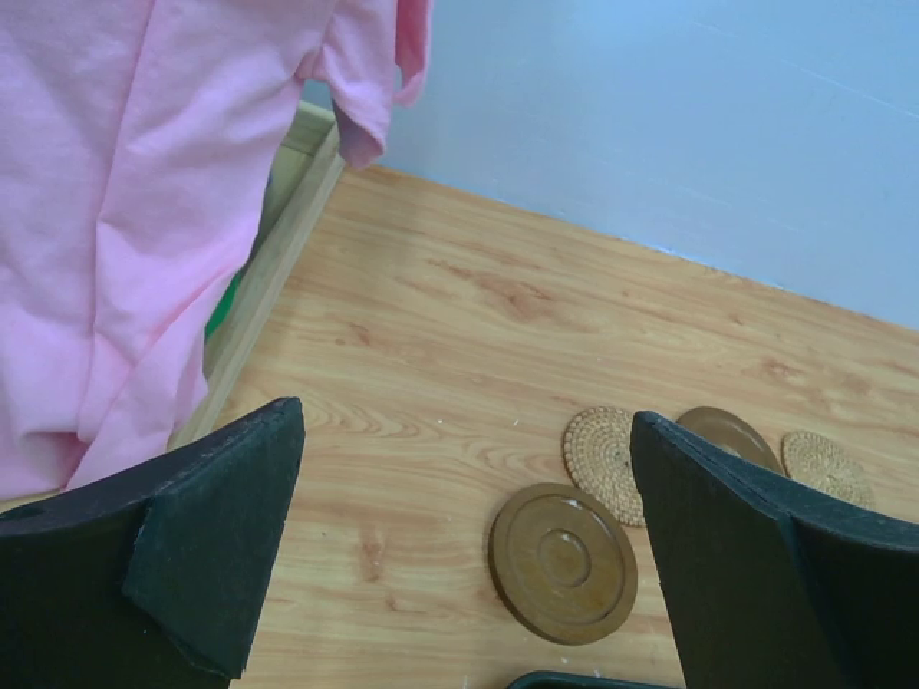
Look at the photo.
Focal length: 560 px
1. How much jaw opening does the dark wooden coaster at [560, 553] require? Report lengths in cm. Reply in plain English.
The width across the dark wooden coaster at [560, 553] works out to 10.8 cm.
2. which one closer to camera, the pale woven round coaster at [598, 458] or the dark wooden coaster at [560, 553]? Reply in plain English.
Depth-wise, of the pale woven round coaster at [598, 458] and the dark wooden coaster at [560, 553], the nearer is the dark wooden coaster.
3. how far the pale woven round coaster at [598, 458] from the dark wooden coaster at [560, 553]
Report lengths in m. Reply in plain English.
The distance of the pale woven round coaster at [598, 458] from the dark wooden coaster at [560, 553] is about 0.092 m.
